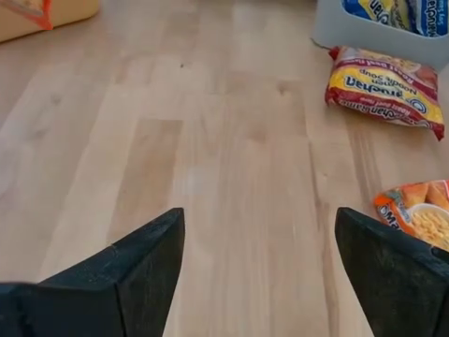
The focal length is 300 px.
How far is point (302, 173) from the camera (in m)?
0.308
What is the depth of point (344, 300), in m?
0.245
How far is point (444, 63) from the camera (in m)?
0.377
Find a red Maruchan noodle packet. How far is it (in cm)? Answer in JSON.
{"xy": [381, 84], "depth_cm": 33.6}
